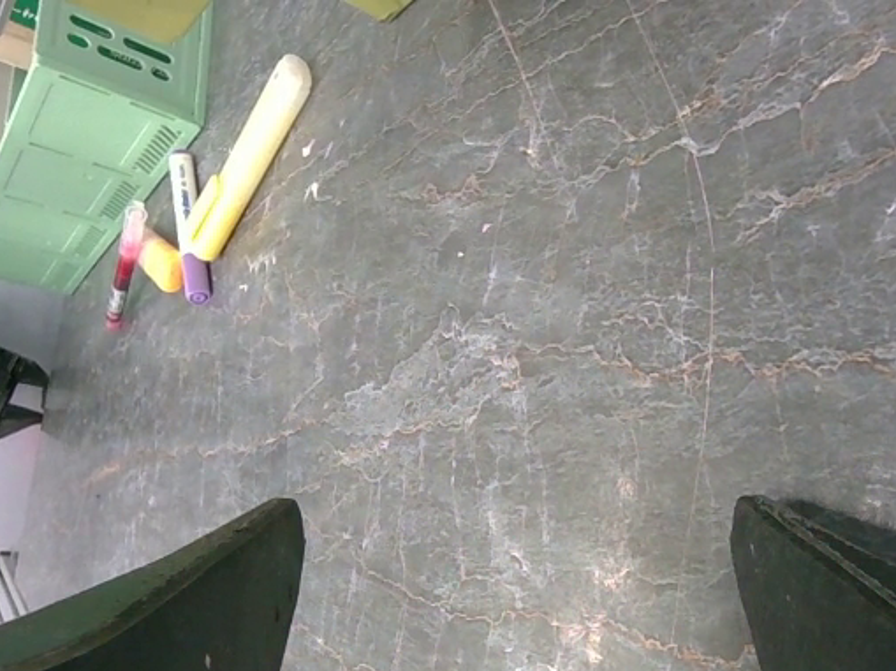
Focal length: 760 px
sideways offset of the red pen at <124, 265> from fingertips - Left by 25.1 centimeters
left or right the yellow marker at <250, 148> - Left
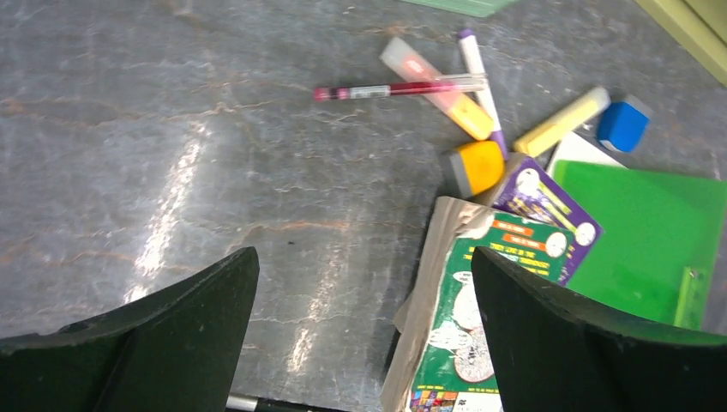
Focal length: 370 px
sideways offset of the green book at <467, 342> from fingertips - Right by 8.6 centimeters
